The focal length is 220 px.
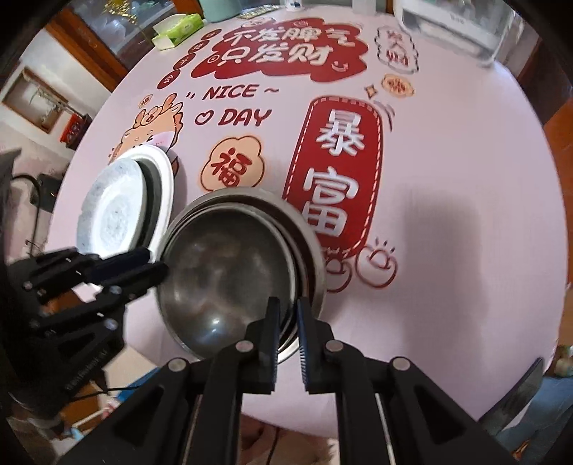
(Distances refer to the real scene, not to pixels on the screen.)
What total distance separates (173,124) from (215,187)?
16.3 cm

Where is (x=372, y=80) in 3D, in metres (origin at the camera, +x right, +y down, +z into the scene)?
(0.124, -0.241, 0.232)

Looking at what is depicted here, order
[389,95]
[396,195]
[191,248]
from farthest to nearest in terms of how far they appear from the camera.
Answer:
1. [389,95]
2. [396,195]
3. [191,248]

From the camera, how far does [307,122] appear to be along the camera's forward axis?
0.761ft

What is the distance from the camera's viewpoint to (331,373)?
2.67 inches

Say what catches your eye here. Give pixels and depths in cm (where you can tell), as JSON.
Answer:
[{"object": "white appliance", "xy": [451, 21]}, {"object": "steel bowls", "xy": [232, 274], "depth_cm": 14.7}]

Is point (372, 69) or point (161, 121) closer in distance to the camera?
point (372, 69)

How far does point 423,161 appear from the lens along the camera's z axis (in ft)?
0.664

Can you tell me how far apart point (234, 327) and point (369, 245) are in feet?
0.460

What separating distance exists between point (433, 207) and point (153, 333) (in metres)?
0.356

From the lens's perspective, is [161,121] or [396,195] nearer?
[396,195]

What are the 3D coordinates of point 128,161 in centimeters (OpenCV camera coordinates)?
(-22.3, -11.9, 22.9)

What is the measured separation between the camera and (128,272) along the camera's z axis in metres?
0.116

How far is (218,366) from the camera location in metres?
0.063

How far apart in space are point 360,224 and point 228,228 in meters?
0.125

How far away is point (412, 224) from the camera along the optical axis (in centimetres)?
19.4

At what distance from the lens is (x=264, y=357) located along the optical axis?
7.3 cm

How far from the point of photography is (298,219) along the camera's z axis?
15.6cm
